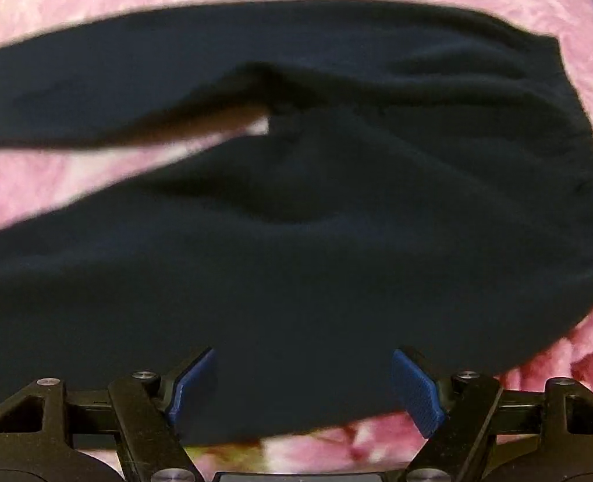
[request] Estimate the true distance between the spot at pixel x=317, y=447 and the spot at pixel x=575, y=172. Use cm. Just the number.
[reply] 30.6
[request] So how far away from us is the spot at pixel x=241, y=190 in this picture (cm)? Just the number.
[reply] 32.3
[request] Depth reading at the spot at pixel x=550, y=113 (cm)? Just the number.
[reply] 33.2
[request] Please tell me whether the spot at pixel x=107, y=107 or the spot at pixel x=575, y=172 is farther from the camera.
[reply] spot at pixel x=107, y=107
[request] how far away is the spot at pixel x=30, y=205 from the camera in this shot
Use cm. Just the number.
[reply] 33.5
